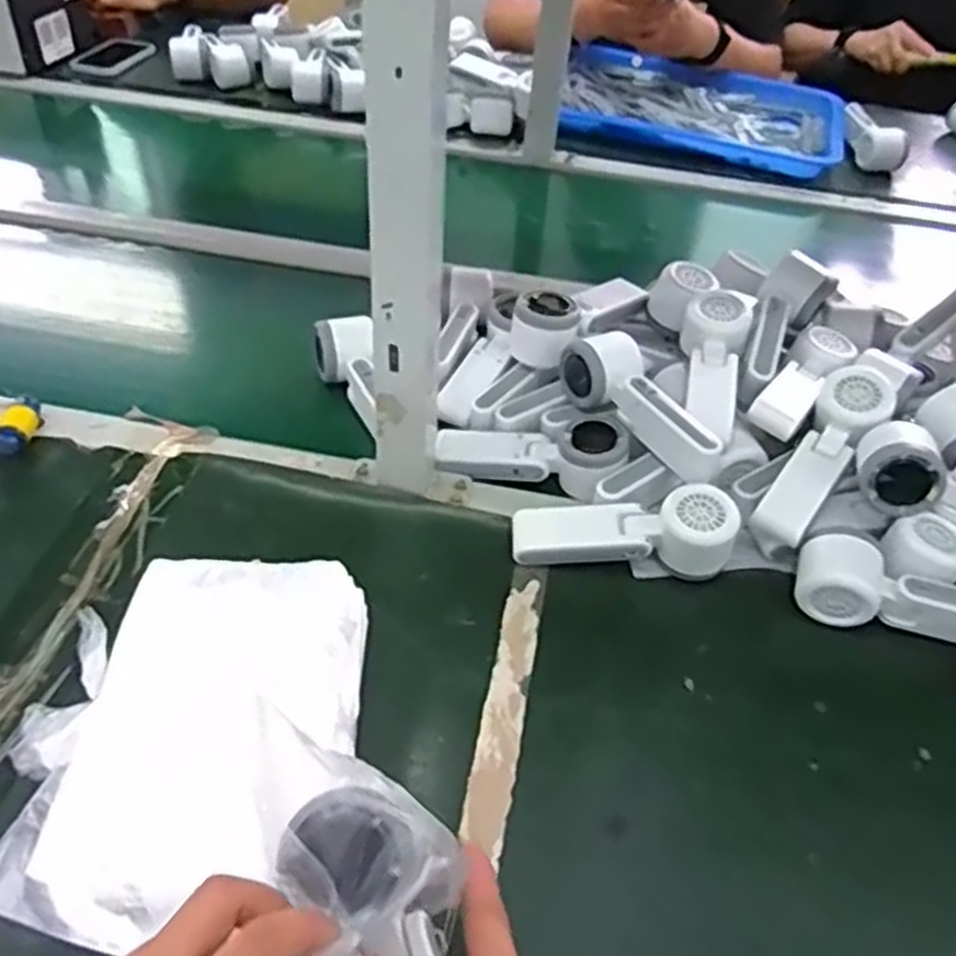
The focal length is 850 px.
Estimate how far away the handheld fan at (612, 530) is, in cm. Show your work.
Endpoints: (511, 531), (738, 531)
True span ≈ 17.5 cm
Apparent span = 738 − 511 = 227 px
Distance from the camera = focal length × true span / apparent span = 850 × 17.5 / 227 = 65.5 cm
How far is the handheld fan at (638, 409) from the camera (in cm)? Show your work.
Endpoints: (579, 338), (705, 481)
True span ≈ 15.8 cm
Apparent span = √((705 − 579)² + (481 − 338)²) = 191 px
Distance from the camera = focal length × true span / apparent span = 850 × 15.8 / 191 = 70.3 cm
